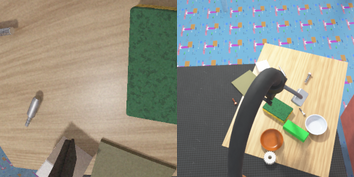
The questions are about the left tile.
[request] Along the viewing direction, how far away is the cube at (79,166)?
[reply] 0.295 m
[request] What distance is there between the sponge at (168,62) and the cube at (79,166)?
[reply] 0.194 m
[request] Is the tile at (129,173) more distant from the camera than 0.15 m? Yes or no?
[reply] yes
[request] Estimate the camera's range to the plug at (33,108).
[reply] 0.300 m
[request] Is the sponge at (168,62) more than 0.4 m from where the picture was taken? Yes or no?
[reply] no
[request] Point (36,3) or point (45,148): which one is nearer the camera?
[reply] point (36,3)
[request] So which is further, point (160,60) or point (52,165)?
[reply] point (52,165)
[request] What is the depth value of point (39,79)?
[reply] 0.288 m
